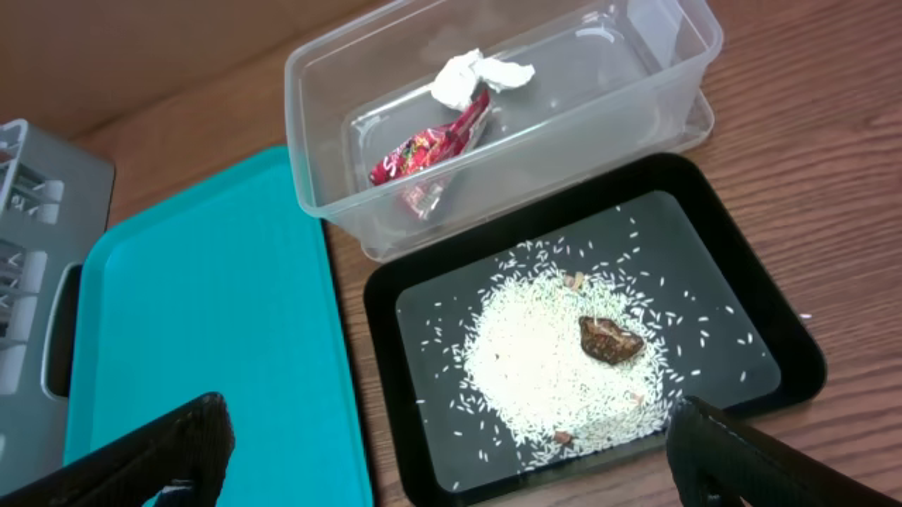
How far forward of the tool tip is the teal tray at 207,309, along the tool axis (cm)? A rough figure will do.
32cm.

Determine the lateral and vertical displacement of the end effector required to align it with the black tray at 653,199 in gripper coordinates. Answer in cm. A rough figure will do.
16cm to the right, then 4cm down.

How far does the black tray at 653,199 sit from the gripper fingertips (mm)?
329mm.

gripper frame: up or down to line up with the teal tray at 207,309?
Down.

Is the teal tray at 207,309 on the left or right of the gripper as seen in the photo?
Left.

